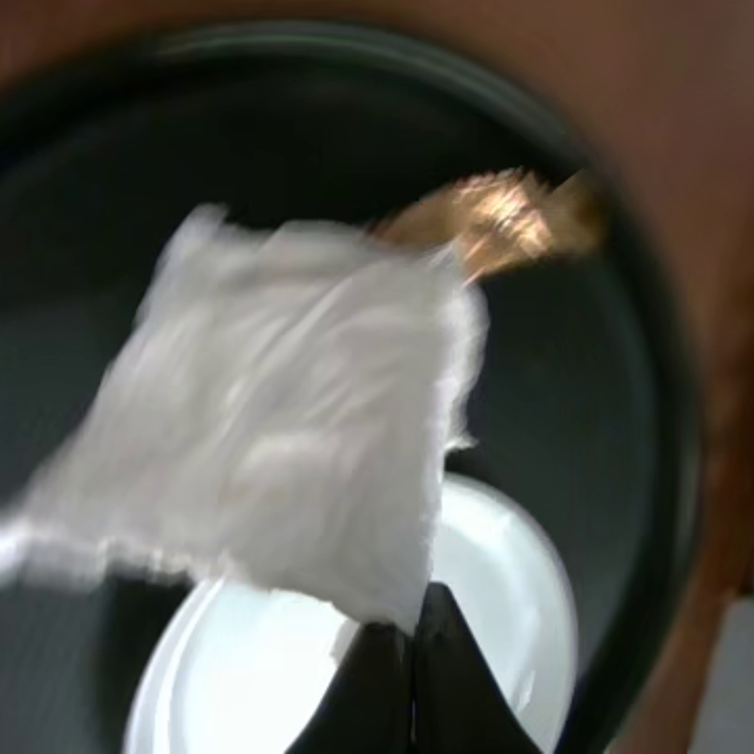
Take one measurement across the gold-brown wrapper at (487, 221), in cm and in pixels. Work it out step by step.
Real size: about 3.9 cm
Edge pixels: (477, 176), (498, 270)
Size in the image = sqrt((498 - 477)^2 + (270 - 176)^2) = 96 px
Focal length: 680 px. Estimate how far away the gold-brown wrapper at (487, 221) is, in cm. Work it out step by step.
Distance = focal length * real size / size in the image = 680 * 3.9 / 96 = 27.6 cm
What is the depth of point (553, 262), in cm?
30.3
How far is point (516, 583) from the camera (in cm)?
30.2
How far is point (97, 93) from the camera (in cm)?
20.8
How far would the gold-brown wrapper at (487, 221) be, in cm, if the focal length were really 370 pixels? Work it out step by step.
Distance = focal length * real size / size in the image = 370 * 3.9 / 96 = 15.0 cm
